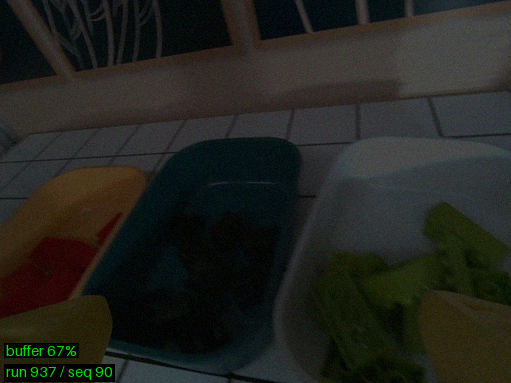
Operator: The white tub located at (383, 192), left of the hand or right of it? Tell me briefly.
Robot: Right!
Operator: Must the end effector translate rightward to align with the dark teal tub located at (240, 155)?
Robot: No.
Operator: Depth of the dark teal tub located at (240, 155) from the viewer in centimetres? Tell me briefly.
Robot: Roughly 38.2 centimeters.
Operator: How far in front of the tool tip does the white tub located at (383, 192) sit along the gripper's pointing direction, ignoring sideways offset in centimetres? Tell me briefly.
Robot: Still 23.9 centimeters.
